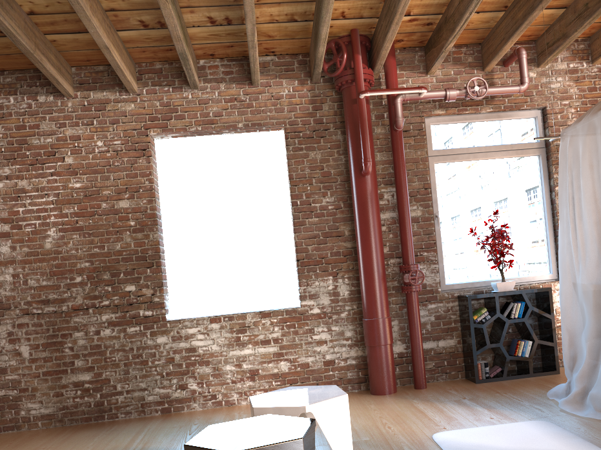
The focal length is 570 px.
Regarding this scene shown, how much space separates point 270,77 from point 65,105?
6.42 feet

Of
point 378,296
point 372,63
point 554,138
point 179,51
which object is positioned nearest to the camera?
point 554,138

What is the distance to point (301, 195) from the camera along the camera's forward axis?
18.5 feet

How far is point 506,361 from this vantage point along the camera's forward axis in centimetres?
527

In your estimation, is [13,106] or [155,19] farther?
[13,106]

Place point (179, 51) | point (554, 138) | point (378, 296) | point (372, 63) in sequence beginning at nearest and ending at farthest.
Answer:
point (554, 138)
point (179, 51)
point (378, 296)
point (372, 63)

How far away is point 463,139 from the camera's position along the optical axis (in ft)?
19.3

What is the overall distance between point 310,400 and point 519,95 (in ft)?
13.8

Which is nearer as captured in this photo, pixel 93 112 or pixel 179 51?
pixel 179 51

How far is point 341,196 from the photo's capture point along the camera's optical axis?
5.66 m

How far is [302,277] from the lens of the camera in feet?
18.3

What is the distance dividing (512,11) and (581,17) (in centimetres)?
61

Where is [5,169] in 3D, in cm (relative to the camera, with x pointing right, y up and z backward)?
(-275, 51, -554)

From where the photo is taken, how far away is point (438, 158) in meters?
5.82

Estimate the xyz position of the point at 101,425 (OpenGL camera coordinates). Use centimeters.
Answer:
(-180, -184, -517)

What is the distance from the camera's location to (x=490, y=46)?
18.5ft

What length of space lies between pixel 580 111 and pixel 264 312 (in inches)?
151

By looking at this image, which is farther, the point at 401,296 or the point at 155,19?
the point at 401,296

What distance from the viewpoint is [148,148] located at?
5.62 meters

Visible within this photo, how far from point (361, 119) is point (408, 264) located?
1425 mm

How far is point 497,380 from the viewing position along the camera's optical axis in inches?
207

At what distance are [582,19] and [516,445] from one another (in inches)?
148

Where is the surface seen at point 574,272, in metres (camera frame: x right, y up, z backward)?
(2.11, -0.36, -4.27)
